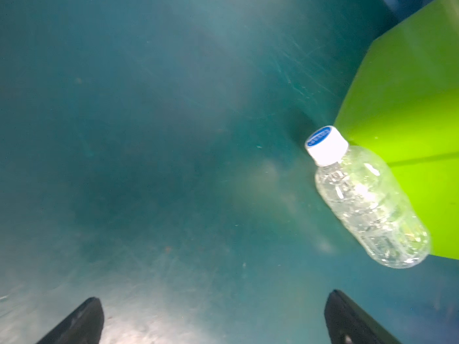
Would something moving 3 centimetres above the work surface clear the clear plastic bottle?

No

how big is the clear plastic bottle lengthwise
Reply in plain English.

It measures roughly 16.4 centimetres.

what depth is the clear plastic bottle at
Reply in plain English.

Depth: 20.4 centimetres.

